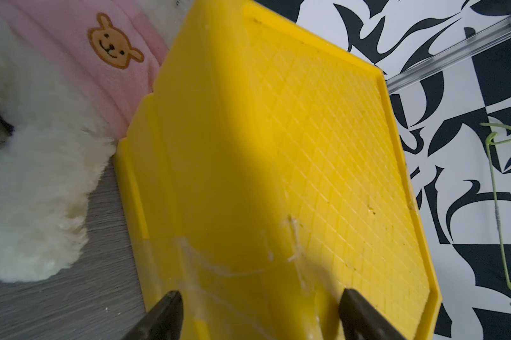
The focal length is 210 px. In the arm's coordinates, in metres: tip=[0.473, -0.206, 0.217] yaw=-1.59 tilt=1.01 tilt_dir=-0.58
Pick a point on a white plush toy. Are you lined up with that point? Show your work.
White plush toy: pixel (23, 198)
Going straight down, the gripper lands at: (257, 302)
Offset right in the image ~ -0.098 m
Offset up in the image ~ 0.052 m
Image right, in the arm's axes = (cos(yaw), sin(yaw)) = (cos(-1.59), sin(-1.59)) = (-0.019, -1.000)
Image up, in the arm's axes = (-sin(yaw), cos(yaw)) = (1.000, -0.019)
Move = offset right * image right + offset up * image up = -0.098 * (-0.019, -1.000) + 0.052 * (1.000, -0.019) = (0.054, 0.097) m
Goal = tip + move = (0.473, -0.206) + (0.054, 0.097) = (0.527, -0.109) m
Distance to move = sqrt(0.054**2 + 0.097**2) = 0.111 m
Lined up (within 0.02 m)? 0.111 >= 0.02, so no
